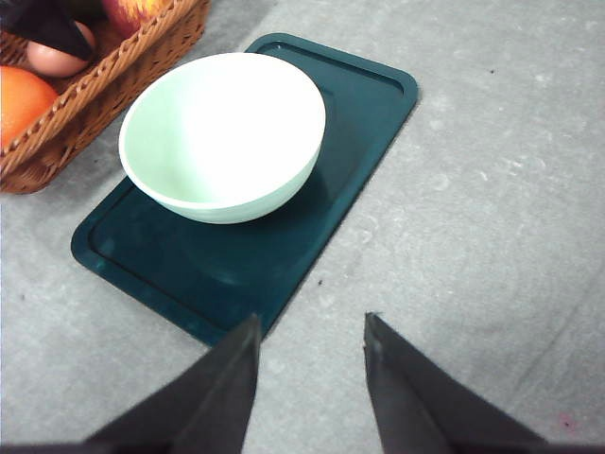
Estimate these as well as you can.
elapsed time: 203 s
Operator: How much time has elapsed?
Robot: The elapsed time is 203 seconds.
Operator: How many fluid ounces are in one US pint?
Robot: There are 16 US fluid ounces in one US pint.
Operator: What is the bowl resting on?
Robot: A dark green tray.
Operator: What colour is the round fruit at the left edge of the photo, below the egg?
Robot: The fruit is orange.
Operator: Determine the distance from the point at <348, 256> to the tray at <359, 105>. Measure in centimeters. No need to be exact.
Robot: Around 14 cm.
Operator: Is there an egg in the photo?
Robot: Yes, there is a brown egg near the top left.
